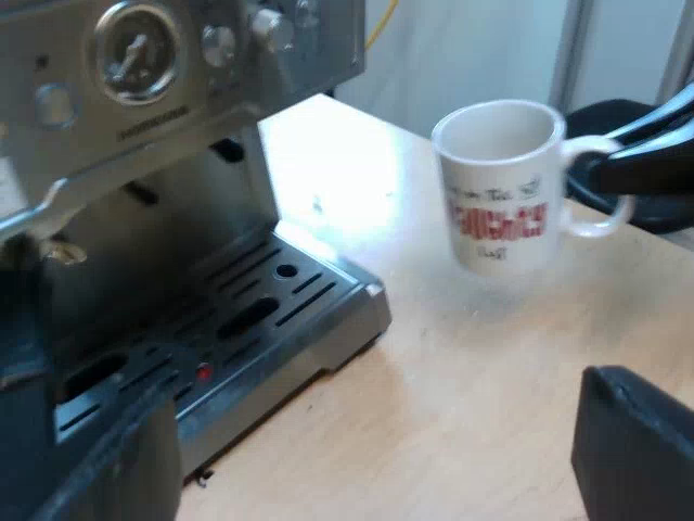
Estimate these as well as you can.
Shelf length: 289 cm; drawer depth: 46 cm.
Question: Please tell me the depth of point [169, 269] as seen from the camera. Measure in inches. Round it. Digits only.
Answer: 20

Question: From the camera, how far is the white wall seen at [477, 43]? Measure in inches. Round it. Digits only.
Answer: 55

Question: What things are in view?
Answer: There is a metal espresso machine, a printed mug, a wooden table and parts of a dark gripper.

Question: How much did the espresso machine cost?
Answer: I can't tell its price from the photo.

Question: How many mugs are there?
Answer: One mug.

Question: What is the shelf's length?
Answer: The shelf's length is given as 289 cm.

